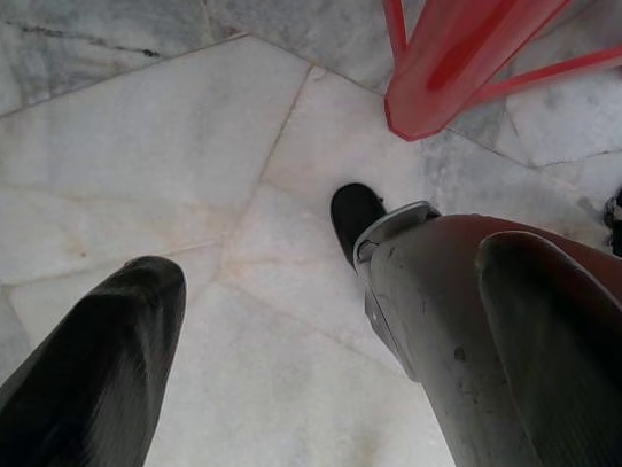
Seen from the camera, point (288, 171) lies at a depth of 613 mm.
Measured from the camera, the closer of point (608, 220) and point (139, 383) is point (139, 383).
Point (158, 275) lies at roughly 88 mm from the camera.
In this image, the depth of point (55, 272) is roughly 645 mm.
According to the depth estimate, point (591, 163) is 588 mm from the camera.
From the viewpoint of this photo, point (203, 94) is 611 mm away.
